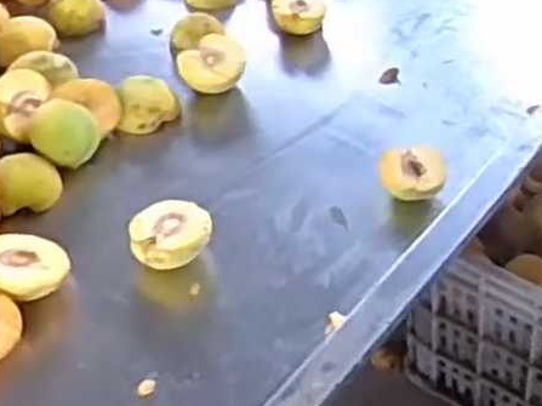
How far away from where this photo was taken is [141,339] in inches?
25.46

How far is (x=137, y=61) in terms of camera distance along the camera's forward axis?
849 millimetres

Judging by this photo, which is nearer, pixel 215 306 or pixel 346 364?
pixel 346 364

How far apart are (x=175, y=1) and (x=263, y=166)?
26.6 cm

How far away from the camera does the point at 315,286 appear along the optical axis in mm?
658

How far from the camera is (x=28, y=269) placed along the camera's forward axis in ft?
2.093

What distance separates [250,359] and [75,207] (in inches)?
8.63

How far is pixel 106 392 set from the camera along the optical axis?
0.614 meters

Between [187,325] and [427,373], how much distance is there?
434 millimetres

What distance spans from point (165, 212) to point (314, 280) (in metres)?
0.129

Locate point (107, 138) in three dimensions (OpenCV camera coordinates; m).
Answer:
(-0.147, -0.059, 0.782)

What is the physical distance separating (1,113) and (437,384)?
1.894ft

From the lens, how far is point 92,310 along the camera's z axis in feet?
2.177

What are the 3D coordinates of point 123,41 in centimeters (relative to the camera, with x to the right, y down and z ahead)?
(-15.0, -16.6, 87.2)

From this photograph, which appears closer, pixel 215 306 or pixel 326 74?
pixel 215 306

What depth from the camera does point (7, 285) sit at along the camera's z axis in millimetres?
628

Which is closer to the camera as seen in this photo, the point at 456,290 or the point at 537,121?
the point at 537,121

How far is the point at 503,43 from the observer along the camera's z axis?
86.9 centimetres

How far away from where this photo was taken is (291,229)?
2.321ft

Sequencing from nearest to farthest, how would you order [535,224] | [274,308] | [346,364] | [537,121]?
[346,364] → [274,308] → [537,121] → [535,224]

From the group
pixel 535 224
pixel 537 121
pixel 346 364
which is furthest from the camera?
pixel 535 224

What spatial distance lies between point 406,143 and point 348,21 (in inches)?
7.99

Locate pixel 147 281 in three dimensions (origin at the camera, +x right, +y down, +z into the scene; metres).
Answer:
(-0.096, 0.062, 0.677)
